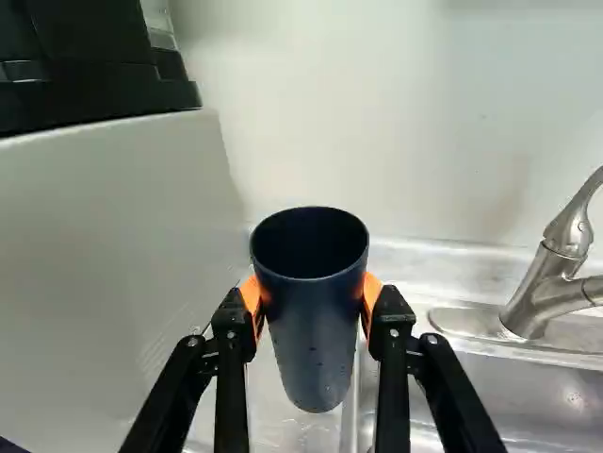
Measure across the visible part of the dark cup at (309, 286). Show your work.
True size ≈ 13.9 cm
Edges: (309, 207), (309, 411)
Size in pixels = 411 - 207 = 204 px
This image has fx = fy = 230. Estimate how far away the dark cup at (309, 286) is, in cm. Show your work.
Depth = focal length × true size / size in pixels = 230 × 13.9 / 204 = 15.7 cm
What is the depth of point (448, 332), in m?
0.357
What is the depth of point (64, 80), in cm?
17.2
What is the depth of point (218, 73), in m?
0.359
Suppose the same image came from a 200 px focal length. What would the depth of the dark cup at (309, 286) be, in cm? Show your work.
Depth = focal length × true size / size in pixels = 200 × 13.9 / 204 = 13.6 cm
